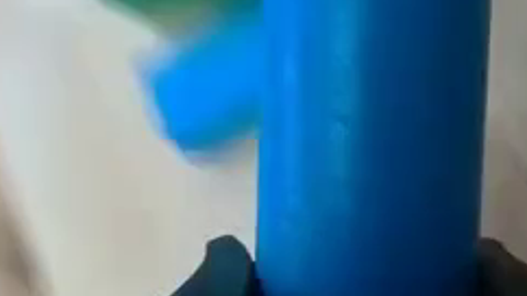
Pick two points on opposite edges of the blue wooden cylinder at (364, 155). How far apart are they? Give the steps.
Real span ≈ 2.8 cm
Edge pixels: (260, 151), (480, 160)
Span in pixels = √((480 − 260)² + (160 − 151)²) = 220 px
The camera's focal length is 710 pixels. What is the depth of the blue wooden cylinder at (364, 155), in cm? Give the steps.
Depth = focal length × real span ÷ span in pixels = 710 × 2.8 ÷ 220 = 9.0 cm
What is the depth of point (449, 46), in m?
0.084
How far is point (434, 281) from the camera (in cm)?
8.6
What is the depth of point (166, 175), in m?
0.192
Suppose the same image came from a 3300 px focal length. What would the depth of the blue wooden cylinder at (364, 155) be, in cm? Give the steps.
Depth = focal length × real span ÷ span in pixels = 3300 × 2.8 ÷ 220 = 42.0 cm
